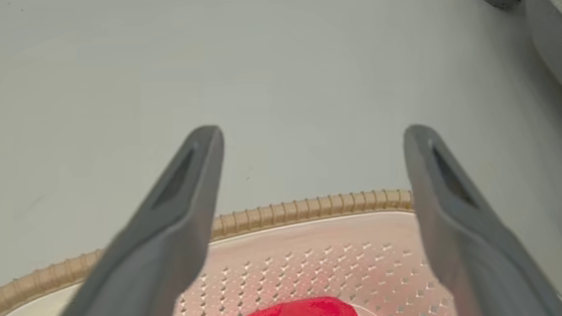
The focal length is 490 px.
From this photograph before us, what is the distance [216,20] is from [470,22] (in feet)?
1.036

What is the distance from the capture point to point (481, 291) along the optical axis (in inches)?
2.50

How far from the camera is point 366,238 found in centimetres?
29.6

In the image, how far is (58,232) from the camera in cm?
39.8

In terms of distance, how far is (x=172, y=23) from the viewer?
0.521m

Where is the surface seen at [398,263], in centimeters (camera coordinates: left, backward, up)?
(-7.6, -31.6, -6.8)

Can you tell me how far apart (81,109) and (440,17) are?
0.421 meters

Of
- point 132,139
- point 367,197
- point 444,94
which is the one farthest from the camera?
point 444,94

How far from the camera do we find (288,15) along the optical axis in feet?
1.802

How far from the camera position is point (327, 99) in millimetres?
497

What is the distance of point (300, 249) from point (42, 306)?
13.2cm

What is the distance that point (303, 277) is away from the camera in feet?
1.081

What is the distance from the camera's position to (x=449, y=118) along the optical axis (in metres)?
0.504

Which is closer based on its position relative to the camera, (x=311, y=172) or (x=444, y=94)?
(x=311, y=172)

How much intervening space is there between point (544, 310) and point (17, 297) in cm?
22.4

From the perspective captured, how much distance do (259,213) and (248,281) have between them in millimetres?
77

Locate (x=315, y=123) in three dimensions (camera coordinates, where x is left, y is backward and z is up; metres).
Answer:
(-0.034, -0.480, 0.035)

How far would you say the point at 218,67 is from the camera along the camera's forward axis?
0.500m

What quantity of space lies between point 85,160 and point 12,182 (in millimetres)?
55

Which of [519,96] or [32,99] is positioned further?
[519,96]

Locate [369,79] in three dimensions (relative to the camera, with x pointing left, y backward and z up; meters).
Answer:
(-0.096, -0.518, 0.085)

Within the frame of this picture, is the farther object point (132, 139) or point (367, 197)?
point (132, 139)

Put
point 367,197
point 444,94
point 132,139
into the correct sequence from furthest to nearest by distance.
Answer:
point 444,94 > point 132,139 > point 367,197
